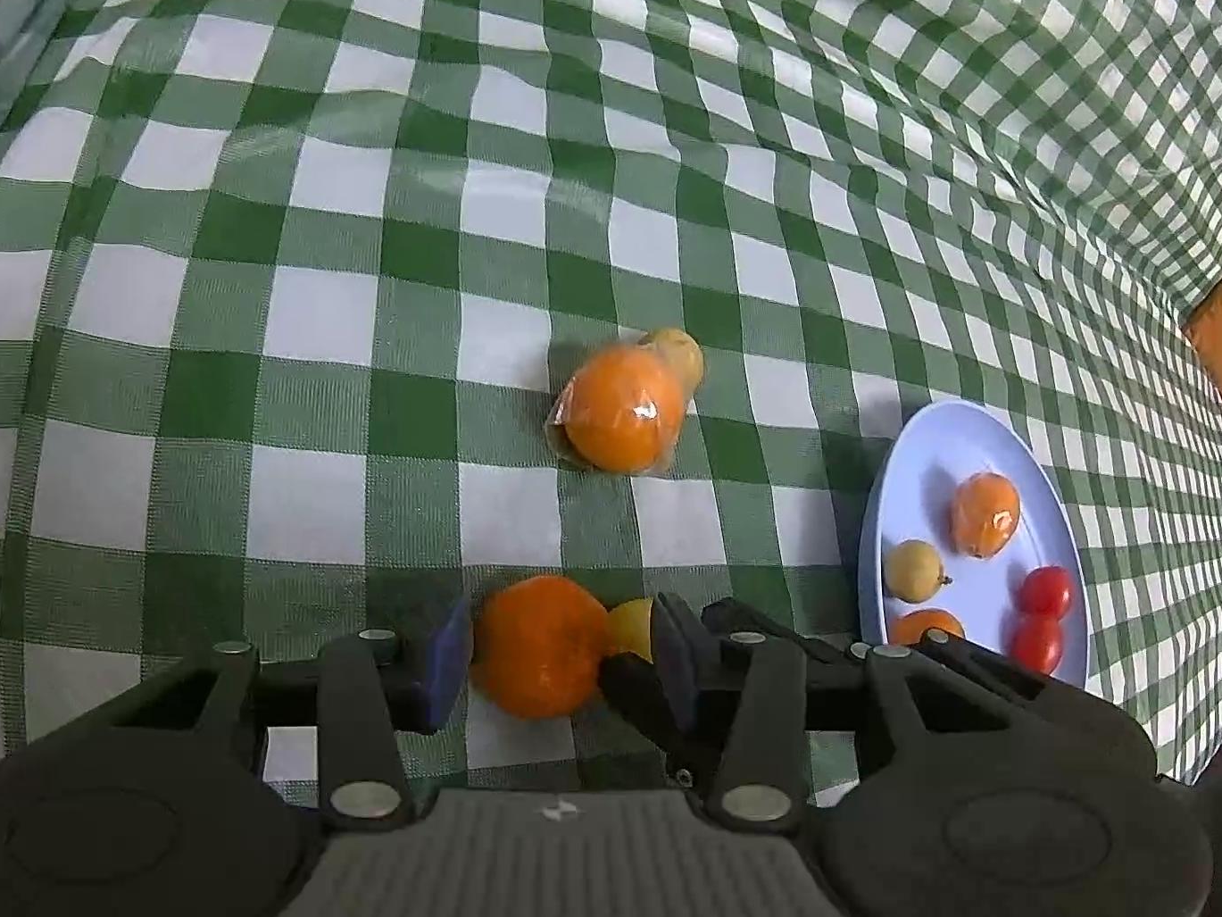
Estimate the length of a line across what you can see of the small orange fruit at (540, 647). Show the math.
Physical size ≈ 3.8 cm
Opposite edges: (540, 575), (540, 718)
Apparent size = 718 - 575 = 143 px
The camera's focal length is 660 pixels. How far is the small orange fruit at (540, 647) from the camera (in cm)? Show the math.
Depth = focal length · physical size / apparent size = 660 · 3.8 / 143 = 17.5 cm
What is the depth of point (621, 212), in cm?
26.2
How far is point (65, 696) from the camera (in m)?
0.124
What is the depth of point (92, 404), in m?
0.150
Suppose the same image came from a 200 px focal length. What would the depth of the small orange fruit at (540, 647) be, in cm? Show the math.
Depth = focal length · physical size / apparent size = 200 · 3.8 / 143 = 5.3 cm
